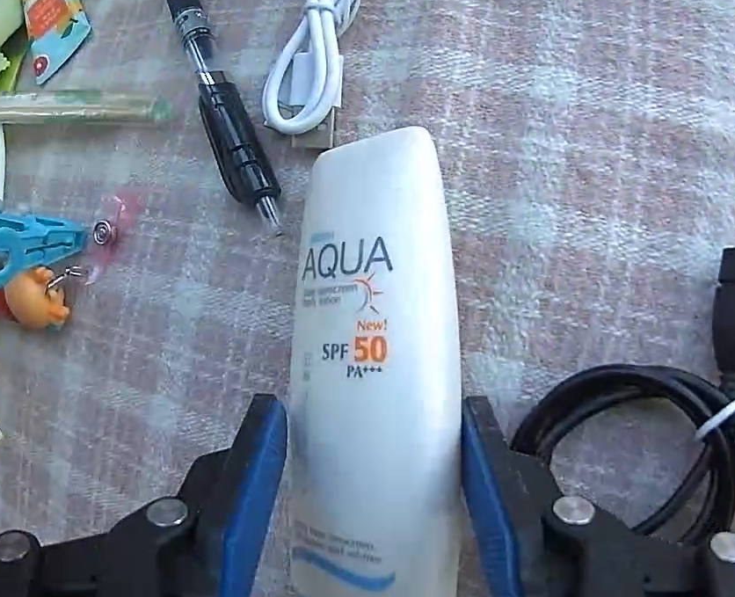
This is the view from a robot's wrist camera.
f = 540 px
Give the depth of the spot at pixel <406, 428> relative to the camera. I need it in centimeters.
It's 10.7 cm away.
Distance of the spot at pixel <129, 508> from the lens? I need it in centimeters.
Roughly 16.7 cm.
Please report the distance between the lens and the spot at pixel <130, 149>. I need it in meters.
I'd say 0.177 m.
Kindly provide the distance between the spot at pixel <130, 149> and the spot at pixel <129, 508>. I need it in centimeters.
About 12.8 cm, straight-line.
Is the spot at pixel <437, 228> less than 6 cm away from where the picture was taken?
no
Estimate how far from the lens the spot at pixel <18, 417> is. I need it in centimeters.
Approximately 18.9 cm.
